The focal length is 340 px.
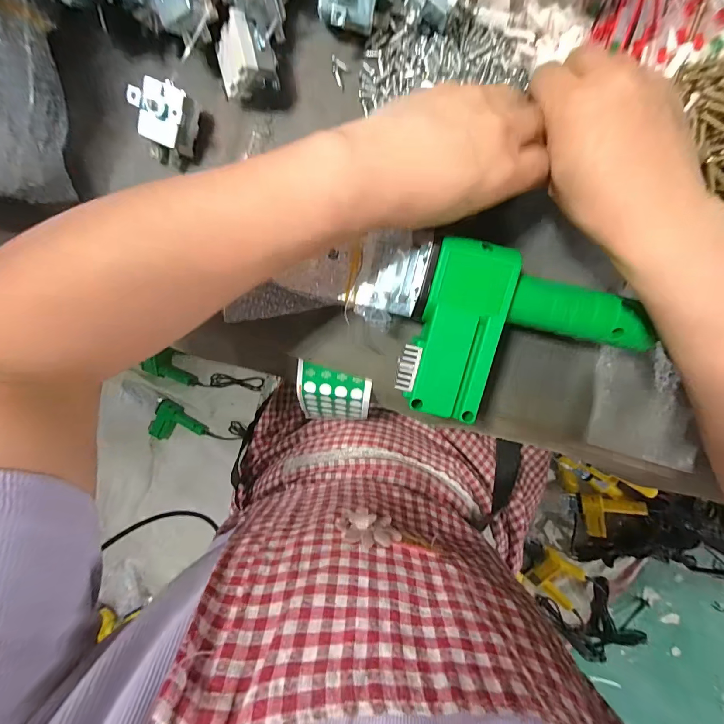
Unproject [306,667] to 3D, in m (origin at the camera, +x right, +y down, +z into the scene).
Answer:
(-0.021, 0.117, 0.131)

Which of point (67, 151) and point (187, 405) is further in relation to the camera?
point (187, 405)

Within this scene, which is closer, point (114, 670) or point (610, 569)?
point (114, 670)

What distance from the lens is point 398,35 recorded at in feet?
0.773

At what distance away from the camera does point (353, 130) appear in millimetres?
165

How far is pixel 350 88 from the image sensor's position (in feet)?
0.795

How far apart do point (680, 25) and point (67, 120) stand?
427 millimetres

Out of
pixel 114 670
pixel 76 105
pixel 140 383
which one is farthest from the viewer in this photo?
pixel 140 383

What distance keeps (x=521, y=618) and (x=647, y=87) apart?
0.892 ft

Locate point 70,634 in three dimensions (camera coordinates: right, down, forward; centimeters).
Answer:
(-11.2, 10.4, 13.1)

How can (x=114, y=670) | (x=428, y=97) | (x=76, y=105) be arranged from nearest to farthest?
(x=114, y=670)
(x=428, y=97)
(x=76, y=105)

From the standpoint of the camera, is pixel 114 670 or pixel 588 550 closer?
pixel 114 670

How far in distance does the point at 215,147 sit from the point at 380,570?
0.992 ft

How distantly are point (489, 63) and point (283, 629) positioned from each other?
0.348 meters

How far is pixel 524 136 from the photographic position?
18.7 cm

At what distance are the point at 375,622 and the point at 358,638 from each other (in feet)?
0.035

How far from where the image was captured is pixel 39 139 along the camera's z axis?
24.5 cm

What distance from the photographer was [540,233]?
9.89 inches

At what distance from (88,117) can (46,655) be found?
0.327m

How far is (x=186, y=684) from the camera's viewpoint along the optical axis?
0.399ft

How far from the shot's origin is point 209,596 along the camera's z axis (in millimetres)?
152

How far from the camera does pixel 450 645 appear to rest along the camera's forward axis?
144mm

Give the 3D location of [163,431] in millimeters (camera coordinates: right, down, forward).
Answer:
(-609, 212, 1049)
